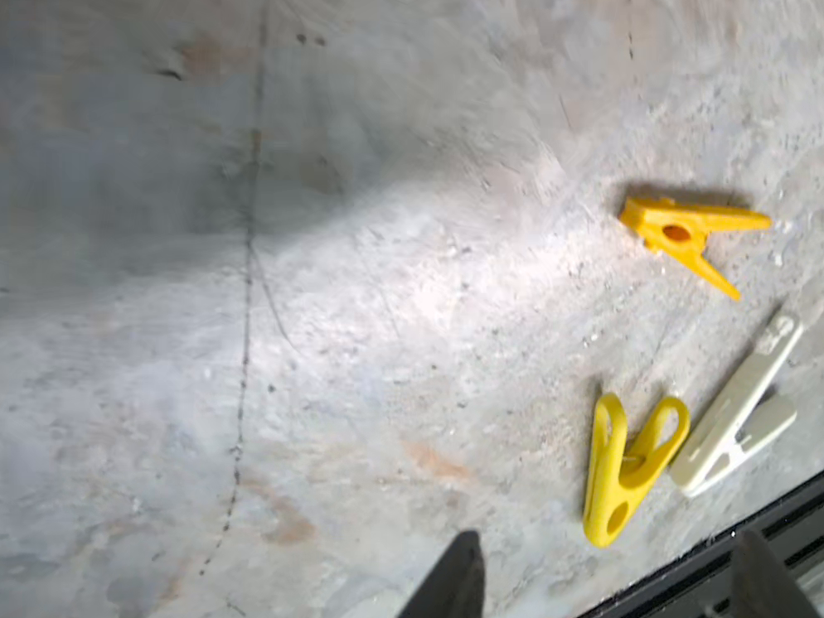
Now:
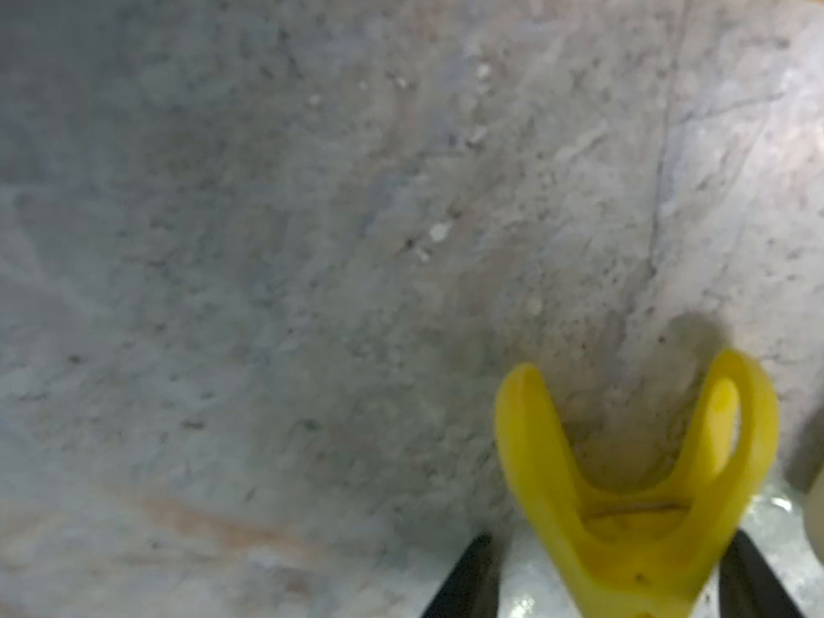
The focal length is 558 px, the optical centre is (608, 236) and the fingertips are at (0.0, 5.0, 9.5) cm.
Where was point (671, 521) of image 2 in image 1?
[636, 465]
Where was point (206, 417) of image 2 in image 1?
[469, 402]
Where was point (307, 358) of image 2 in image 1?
[525, 380]
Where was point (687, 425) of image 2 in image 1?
[643, 427]
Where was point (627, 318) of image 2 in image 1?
[638, 380]
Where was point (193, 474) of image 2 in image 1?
[444, 431]
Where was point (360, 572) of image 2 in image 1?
[485, 494]
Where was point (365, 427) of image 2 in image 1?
[529, 414]
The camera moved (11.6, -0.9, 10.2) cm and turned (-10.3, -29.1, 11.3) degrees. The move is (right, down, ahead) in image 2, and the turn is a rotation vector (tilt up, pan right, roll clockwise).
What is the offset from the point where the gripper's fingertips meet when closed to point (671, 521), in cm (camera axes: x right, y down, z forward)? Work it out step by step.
In image 1: (636, 465)
Lens distortion: small
Corrected for the turn = (636, 465) rotated by (10.3, 29.1, -11.3) degrees = (988, 344)
Disparity in x = 988 - 671 = 317 px
Pixels from centre = 988 - 608 = 380 px
Depth = (focal length × move right - pixels from centre × move ahead) / disparity = (558 × 11.6 - 380 × 10.2) / 317 = (6472.8 - 3876) / 317 = 2596.8 / 317 = 8.2 cm
Right of the camera ≈ 0.9 cm
Down from the camera ≈ 3.9 cm
From the fingertips = (right, down, depth) - fingertips = (0.9, 3.9, 8.2) - (0.0, 5.0, 9.5) = (0.9, -1.1, -1.3) cm
Is that point where the fingertips would close? maybe
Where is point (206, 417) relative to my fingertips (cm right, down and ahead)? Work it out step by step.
In image 1: (469, 402)
Lens distortion: small
Corrected for the turn = (469, 402) rotated by (10.3, 29.1, -11.3) degrees = (783, 293)
Disparity in x = 783 - 206 = 577 px
Pixels from centre = 783 - 608 = 175 px
Depth = (focal length × move right - pixels from centre × move ahead) / disparity = (558 × 11.6 - 175 × 10.2) / 577 = (6472.8 - 1785) / 577 = 4687.8 / 577 = 8.1 cm
Right of the camera = (x - centre x) × depth / focal length = (206 - 608) × 8.1 / 558 = -5.8 cm
Down from the camera = (y - centre y) × depth / focal length = (417 - 236) × 8.1 / 558 = 2.6 cm
From the fingertips = (right, down, depth) - fingertips = (-5.8, 2.6, 8.1) - (0.0, 5.0, 9.5) = (-5.8, -2.4, -1.4) cm
Is that point where the fingertips would close? no
